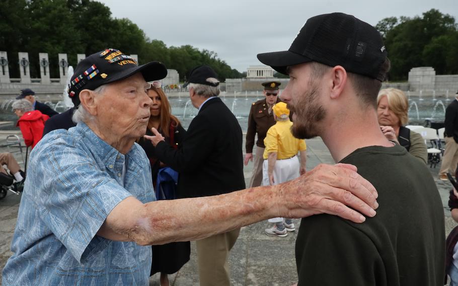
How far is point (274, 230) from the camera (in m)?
4.977
